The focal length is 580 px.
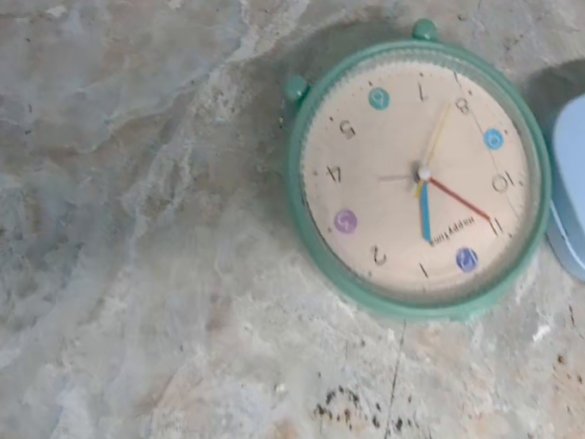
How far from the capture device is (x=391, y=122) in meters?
0.272

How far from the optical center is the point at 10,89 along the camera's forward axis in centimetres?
31.3

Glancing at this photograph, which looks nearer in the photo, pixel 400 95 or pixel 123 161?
pixel 400 95

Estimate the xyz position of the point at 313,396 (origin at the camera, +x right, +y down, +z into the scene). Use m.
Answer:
(0.012, 0.078, 0.275)

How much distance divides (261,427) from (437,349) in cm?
8.8

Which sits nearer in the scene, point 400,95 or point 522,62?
point 400,95

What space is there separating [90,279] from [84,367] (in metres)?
0.036

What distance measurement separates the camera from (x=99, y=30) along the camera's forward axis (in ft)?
1.045

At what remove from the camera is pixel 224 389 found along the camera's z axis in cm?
27.8

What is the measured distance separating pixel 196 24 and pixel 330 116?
0.090 meters

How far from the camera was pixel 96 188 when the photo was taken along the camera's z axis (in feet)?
0.988

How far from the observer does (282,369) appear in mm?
279

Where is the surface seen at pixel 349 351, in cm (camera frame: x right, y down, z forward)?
(2.9, 6.0, 27.9)

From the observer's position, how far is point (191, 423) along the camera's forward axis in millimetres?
276

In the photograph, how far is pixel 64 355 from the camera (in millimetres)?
285

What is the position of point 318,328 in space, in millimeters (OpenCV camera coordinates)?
(14, 49, 283)

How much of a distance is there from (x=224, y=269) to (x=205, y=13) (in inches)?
4.87

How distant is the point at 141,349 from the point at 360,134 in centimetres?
13.3

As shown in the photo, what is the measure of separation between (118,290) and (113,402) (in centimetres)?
4.6

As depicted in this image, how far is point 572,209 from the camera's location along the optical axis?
0.828 feet
